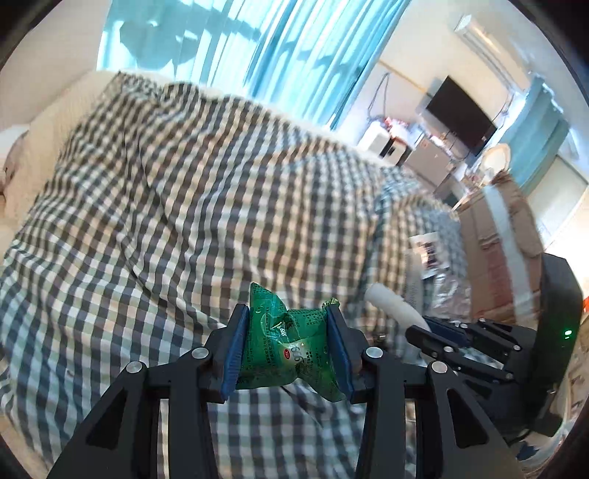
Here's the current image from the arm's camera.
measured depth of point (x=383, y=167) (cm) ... 39.8
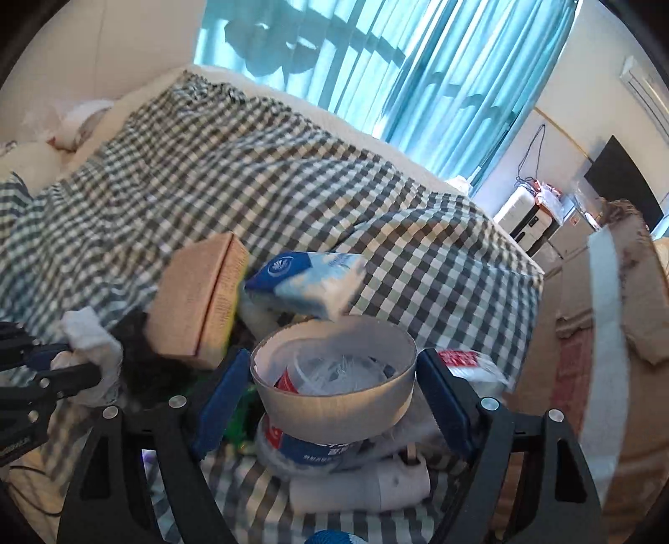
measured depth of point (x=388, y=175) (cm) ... 29.8
